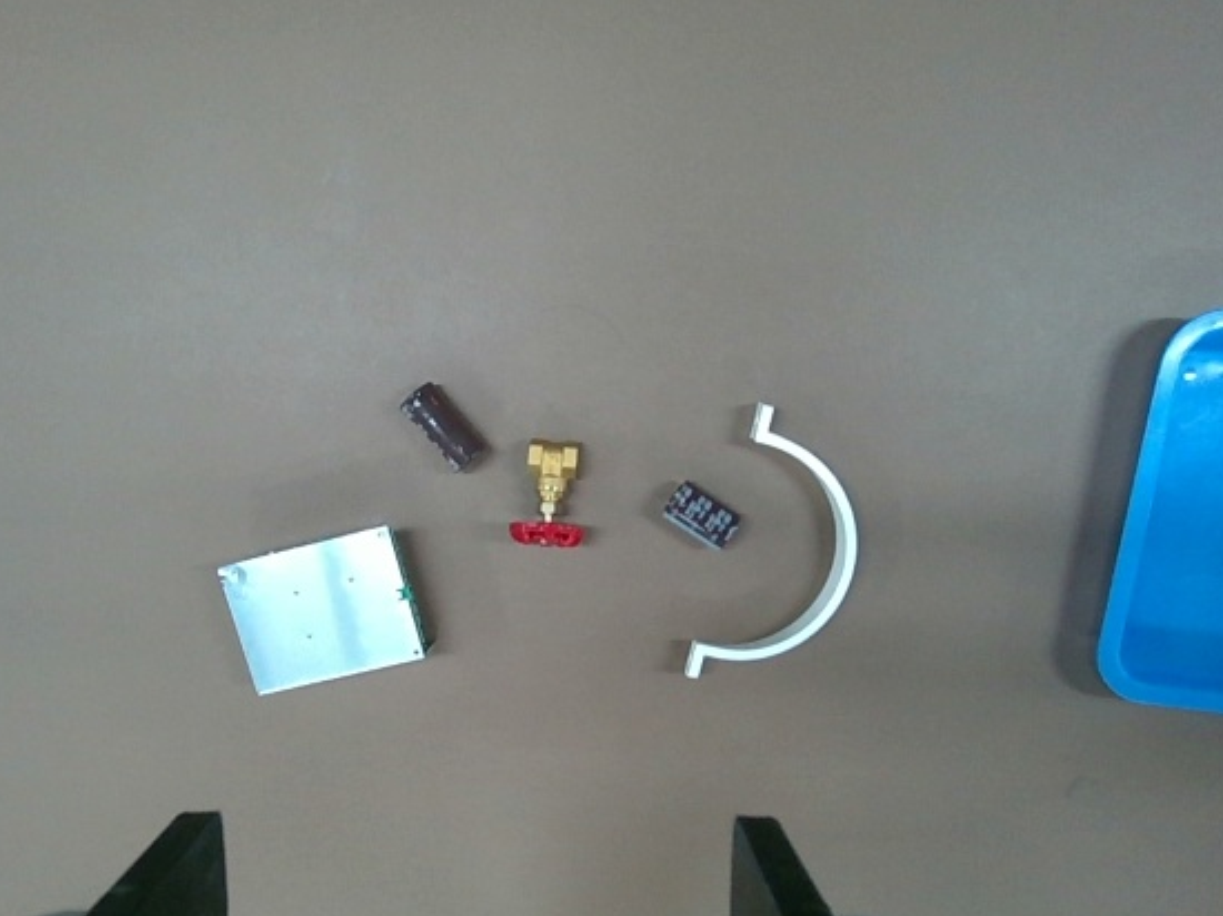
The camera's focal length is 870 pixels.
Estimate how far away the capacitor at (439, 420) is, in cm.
60.2
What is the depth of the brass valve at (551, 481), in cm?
61.0
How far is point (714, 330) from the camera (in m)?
0.60
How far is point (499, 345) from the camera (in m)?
0.61
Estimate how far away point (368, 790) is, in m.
0.68
